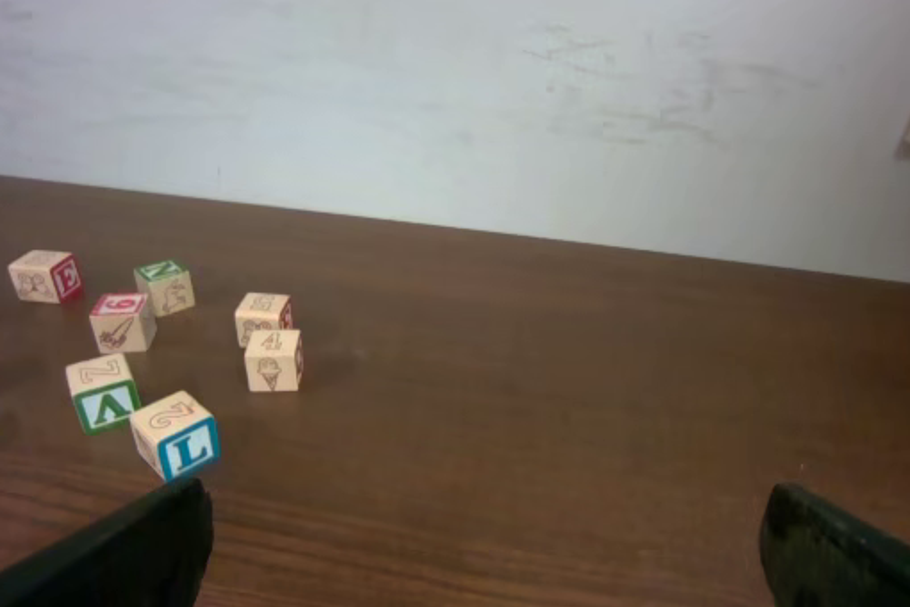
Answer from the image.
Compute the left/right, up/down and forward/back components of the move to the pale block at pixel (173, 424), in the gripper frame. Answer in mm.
163 mm to the left, 113 mm down, 173 mm forward
